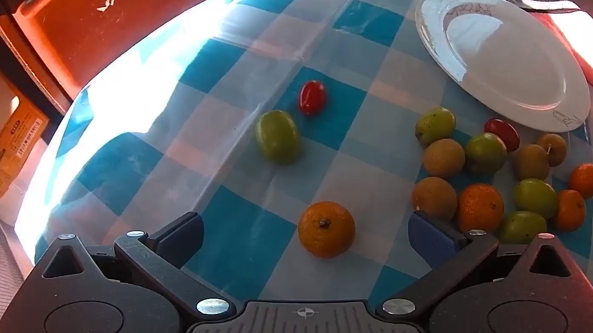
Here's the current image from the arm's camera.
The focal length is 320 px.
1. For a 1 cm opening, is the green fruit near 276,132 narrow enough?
Nope.
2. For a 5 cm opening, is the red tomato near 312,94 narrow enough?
Yep.
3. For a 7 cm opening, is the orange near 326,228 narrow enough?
Yep.
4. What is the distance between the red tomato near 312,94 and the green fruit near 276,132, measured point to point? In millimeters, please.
42 mm.
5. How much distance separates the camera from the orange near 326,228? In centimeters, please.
15.5 cm.
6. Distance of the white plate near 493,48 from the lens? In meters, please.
0.254 m.
